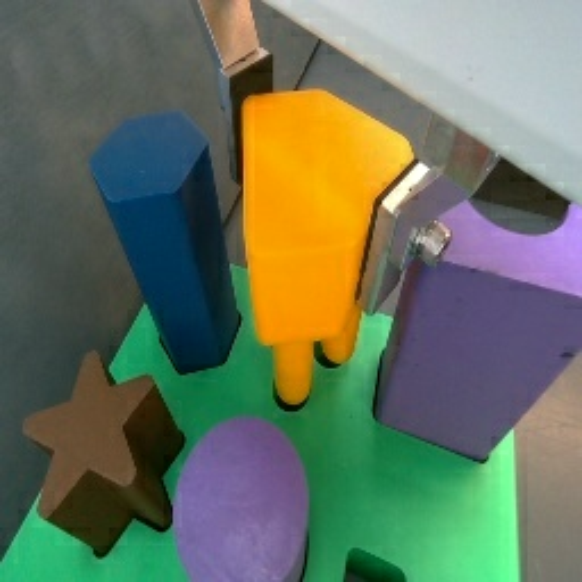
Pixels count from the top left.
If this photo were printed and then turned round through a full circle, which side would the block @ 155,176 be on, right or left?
left
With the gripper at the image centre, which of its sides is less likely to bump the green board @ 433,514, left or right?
left
